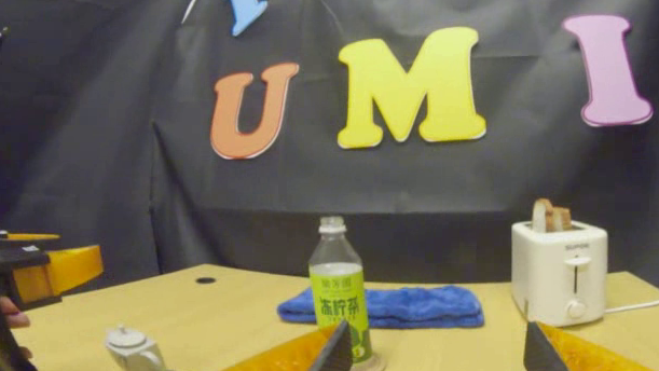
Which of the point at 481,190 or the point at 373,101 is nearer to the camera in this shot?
the point at 481,190

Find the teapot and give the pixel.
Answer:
[131, 349]

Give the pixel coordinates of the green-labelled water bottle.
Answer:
(338, 298)

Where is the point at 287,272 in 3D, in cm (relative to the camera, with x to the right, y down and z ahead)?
(-12.3, 25.9, 90.6)

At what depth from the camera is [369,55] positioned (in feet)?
2.747

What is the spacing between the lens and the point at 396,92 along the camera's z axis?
0.782 m

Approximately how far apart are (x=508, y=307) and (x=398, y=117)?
52.3 cm

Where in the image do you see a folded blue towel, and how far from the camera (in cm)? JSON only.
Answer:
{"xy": [388, 305], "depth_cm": 52.6}

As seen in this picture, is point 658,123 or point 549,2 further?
point 549,2

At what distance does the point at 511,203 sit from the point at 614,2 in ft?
2.042

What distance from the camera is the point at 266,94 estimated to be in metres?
0.991

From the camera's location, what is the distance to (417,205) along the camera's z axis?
28.60 inches

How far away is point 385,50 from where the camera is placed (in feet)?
2.679

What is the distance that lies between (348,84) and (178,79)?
2.645ft

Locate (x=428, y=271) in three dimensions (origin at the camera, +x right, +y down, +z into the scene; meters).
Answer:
(0.213, 0.220, 0.729)

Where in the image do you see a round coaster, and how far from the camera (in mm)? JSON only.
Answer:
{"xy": [370, 369], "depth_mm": 371}

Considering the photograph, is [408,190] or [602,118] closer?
[602,118]

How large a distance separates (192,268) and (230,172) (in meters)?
0.350

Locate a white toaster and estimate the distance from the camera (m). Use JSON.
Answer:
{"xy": [559, 272], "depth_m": 0.376}

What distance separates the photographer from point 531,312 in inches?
16.41

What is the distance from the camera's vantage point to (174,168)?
45.34 inches

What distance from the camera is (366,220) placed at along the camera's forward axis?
784mm
